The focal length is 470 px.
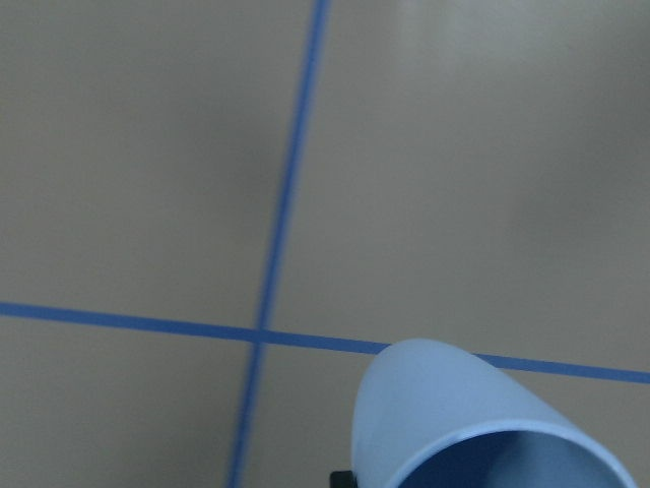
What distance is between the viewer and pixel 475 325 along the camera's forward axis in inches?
14.98

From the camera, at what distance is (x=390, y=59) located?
34.8 centimetres

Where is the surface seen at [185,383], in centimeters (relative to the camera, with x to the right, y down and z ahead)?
(-10.6, 10.3, 35.6)

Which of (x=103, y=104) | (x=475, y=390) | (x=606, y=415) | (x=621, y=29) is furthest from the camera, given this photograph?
(x=606, y=415)

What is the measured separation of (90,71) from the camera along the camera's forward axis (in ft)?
1.060

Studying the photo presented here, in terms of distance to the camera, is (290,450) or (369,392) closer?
(369,392)

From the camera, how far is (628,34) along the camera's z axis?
1.210 feet

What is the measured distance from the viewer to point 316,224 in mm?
355

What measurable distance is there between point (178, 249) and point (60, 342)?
108mm

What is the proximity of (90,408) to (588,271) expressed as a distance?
0.404 m

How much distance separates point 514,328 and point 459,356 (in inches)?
7.11

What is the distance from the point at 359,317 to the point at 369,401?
0.181 m

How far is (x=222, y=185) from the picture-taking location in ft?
1.125

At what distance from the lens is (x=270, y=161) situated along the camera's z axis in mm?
345

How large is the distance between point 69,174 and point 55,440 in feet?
0.645

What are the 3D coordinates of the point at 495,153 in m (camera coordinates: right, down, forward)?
(0.131, -0.073, 0.366)

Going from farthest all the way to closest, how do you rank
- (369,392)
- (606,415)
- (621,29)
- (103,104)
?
(606,415)
(621,29)
(103,104)
(369,392)

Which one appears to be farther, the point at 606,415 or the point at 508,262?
the point at 606,415

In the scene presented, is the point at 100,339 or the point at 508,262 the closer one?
the point at 100,339

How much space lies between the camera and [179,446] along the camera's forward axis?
0.361m

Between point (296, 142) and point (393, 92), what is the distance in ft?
0.269

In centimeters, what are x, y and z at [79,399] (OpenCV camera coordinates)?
(-18.1, 11.2, 34.8)

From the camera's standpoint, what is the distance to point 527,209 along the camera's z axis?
375mm
